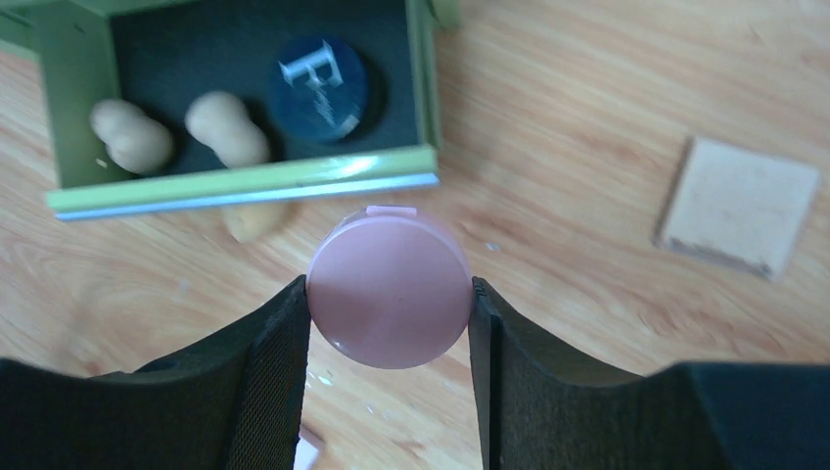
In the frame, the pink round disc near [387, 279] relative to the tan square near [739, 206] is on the left.
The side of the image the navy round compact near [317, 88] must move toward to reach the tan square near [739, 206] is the right.
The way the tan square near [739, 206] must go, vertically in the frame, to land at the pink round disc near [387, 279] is down.
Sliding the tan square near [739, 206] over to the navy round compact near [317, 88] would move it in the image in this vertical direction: up.
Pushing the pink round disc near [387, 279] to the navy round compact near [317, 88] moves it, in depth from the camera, farther
